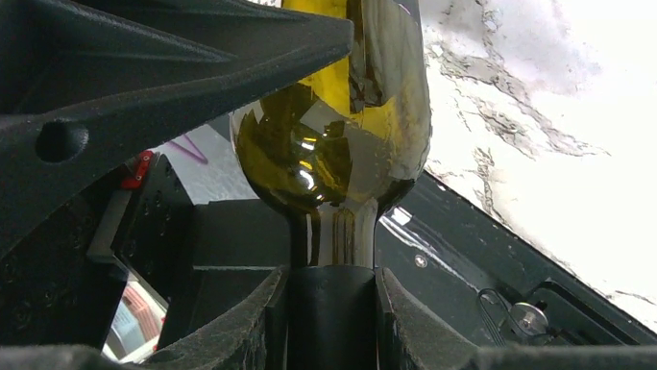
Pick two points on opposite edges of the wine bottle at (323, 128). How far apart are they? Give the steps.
Real size: about 6.6 cm
Endpoints: (231, 128), (429, 128)
Apparent size = 429 - 231 = 198 px
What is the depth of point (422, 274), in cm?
36.6
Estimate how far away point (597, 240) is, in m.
0.25
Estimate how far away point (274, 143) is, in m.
0.13
